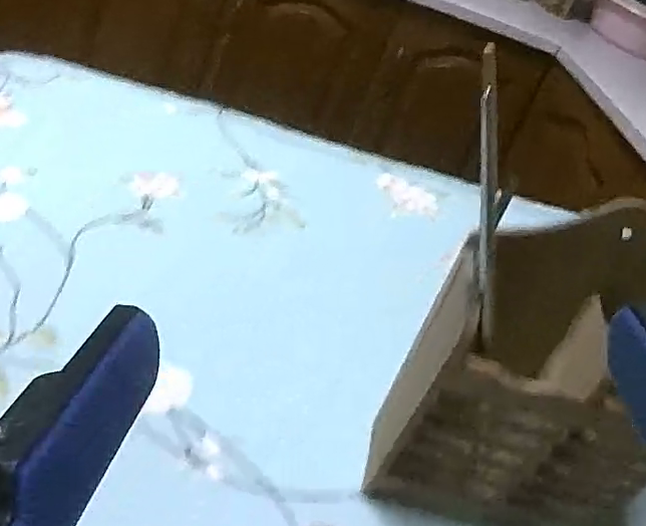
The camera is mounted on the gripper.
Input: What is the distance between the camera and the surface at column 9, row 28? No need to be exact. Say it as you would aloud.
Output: One hundred twenty-one centimetres.
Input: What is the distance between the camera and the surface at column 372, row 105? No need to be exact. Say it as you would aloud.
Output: One hundred thirty-two centimetres.
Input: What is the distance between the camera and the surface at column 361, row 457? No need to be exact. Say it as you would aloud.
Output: Thirty-four centimetres.
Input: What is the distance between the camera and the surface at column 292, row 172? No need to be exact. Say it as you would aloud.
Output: Fifty-five centimetres.
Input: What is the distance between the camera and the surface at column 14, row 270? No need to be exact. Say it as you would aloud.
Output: Thirty-five centimetres.
